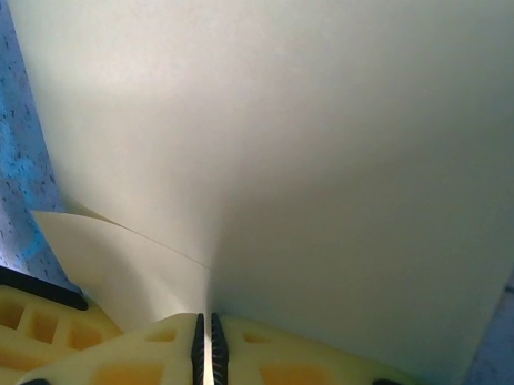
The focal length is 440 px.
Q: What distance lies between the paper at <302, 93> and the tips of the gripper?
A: 57 mm
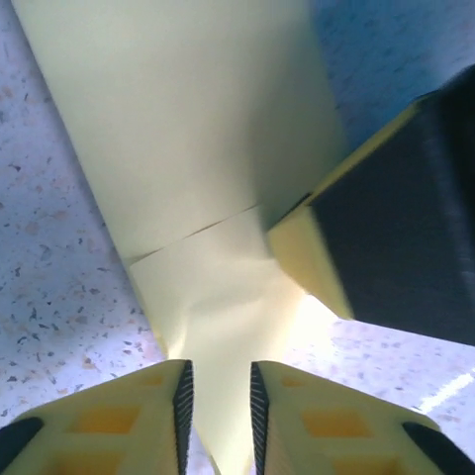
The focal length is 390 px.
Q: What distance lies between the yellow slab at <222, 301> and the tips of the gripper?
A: 48 mm
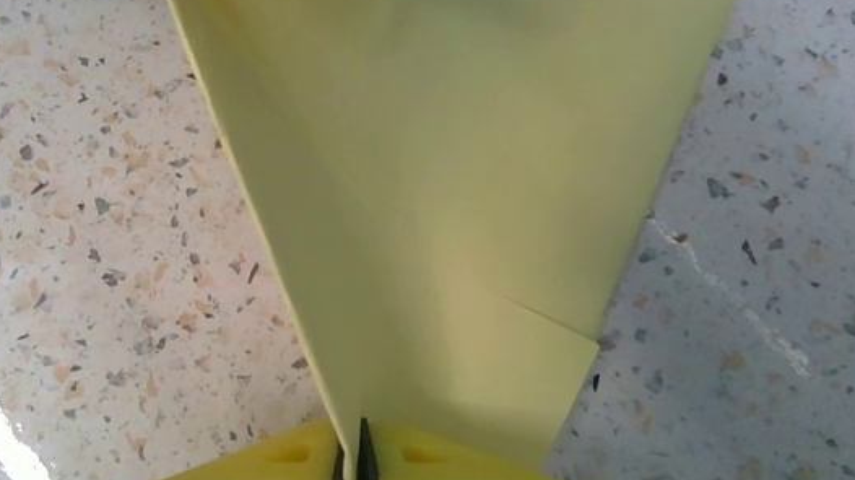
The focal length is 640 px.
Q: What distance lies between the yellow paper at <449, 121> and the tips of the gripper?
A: 58 mm
